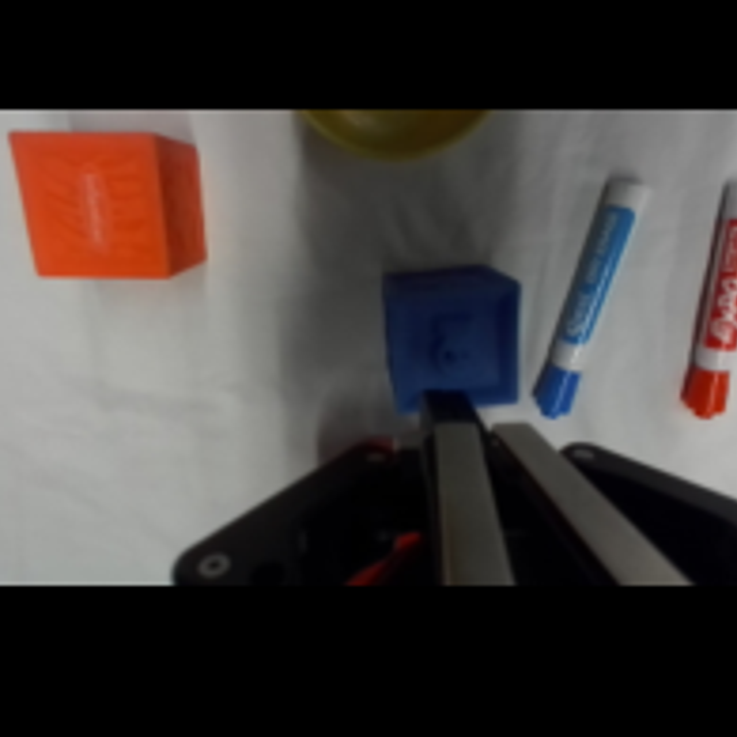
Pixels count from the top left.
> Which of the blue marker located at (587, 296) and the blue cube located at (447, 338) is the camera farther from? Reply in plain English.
Measured from the camera, the farther of the blue marker located at (587, 296) and the blue cube located at (447, 338) is the blue marker.
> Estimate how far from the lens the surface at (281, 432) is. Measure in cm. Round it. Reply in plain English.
Along the camera's viewing axis, the surface at (281, 432) is 27 centimetres out.
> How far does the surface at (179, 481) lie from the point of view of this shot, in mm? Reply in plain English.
From the lens, the surface at (179, 481) is about 282 millimetres away.
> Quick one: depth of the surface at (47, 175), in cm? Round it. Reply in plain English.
The camera sees the surface at (47, 175) at a depth of 18 centimetres.
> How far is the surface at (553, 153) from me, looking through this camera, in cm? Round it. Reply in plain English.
The surface at (553, 153) has a depth from the camera of 23 centimetres.
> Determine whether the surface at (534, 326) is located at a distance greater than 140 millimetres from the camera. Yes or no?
yes
